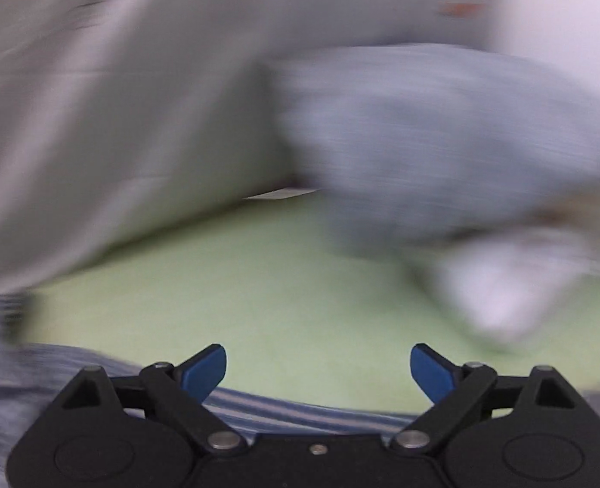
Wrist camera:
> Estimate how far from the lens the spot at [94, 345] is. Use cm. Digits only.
25.1
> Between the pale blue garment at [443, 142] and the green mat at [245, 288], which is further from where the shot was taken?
green mat
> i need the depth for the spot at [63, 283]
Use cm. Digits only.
32.8
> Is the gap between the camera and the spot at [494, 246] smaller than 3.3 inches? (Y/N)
N
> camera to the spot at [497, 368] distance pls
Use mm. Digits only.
202
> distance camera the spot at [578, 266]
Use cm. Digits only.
19.4
